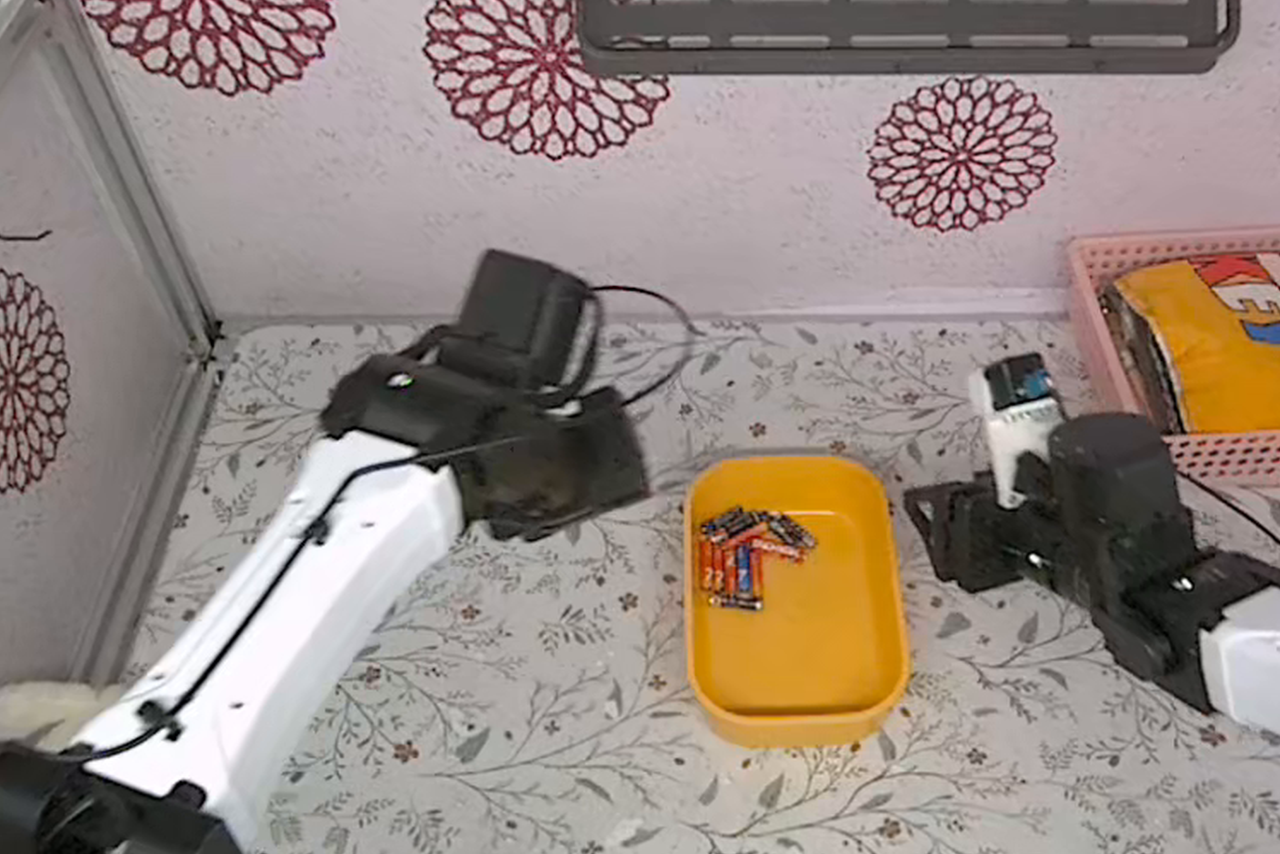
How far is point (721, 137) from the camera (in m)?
1.134
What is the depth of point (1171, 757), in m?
0.958
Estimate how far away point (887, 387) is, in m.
1.195
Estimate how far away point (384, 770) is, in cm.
95.0
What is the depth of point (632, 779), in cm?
94.7
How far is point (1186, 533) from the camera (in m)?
0.708
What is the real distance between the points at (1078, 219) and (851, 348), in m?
0.245
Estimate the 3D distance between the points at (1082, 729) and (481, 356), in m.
0.571
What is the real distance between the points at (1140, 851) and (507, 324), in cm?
59.7
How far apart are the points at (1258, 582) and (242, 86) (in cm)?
89.2
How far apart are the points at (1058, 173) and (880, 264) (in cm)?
18.7
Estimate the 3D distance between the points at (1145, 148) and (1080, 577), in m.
0.564
